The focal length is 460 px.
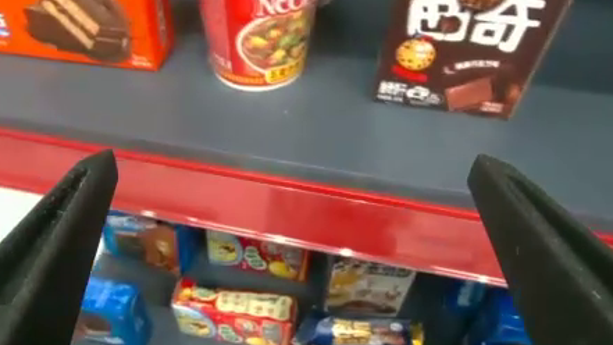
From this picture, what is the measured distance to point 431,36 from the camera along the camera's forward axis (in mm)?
279

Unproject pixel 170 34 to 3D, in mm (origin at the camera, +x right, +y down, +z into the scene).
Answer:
(-101, -103, 333)

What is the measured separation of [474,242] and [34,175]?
28.1 cm

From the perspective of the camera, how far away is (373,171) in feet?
0.873

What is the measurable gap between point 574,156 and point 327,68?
169mm

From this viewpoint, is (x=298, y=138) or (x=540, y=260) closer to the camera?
(x=540, y=260)

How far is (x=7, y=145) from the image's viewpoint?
0.281m

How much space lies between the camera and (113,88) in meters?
0.307

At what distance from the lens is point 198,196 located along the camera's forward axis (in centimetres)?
27.4

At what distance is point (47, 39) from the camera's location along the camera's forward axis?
316 millimetres

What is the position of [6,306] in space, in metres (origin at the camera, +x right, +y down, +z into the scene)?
(-0.051, 0.023, 0.071)

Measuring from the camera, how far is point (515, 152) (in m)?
0.294

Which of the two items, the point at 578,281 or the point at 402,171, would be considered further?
the point at 402,171

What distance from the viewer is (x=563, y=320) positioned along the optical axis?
9.3 centimetres

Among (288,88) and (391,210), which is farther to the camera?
(288,88)

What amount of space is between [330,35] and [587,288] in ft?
1.048

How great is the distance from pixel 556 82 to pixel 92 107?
329 mm

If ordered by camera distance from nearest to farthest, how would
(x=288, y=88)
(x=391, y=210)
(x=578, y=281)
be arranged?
(x=578, y=281), (x=391, y=210), (x=288, y=88)

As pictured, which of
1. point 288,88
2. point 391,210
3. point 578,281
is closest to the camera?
point 578,281

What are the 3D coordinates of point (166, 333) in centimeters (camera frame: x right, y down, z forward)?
(-19.6, 22.5, 61.1)

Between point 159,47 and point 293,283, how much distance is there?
464mm

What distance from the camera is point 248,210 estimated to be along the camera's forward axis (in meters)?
0.272

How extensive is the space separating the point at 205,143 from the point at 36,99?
12.7 centimetres
